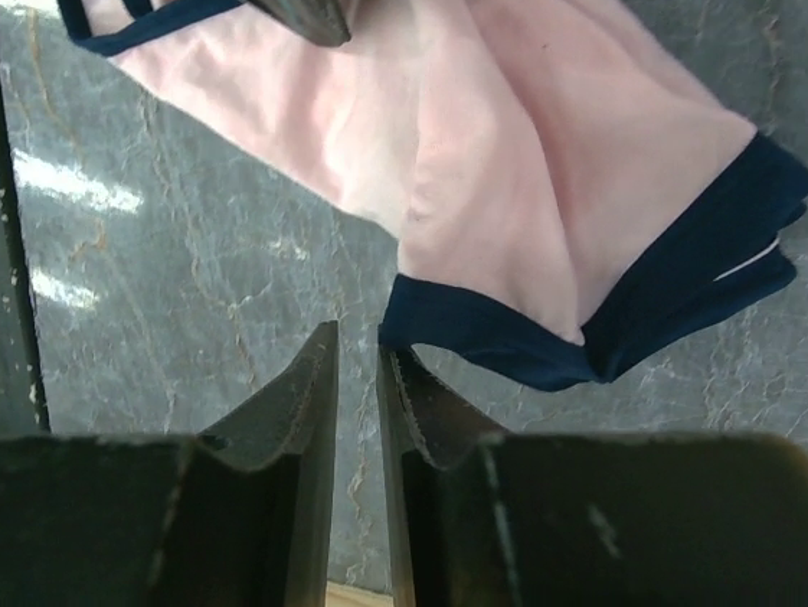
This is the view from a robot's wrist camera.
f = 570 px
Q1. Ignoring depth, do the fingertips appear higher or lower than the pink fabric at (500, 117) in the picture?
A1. lower

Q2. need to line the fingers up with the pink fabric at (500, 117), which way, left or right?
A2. right

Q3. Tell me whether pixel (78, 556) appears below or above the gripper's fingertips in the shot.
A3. below

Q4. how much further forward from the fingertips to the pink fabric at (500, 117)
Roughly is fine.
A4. 0.03 meters

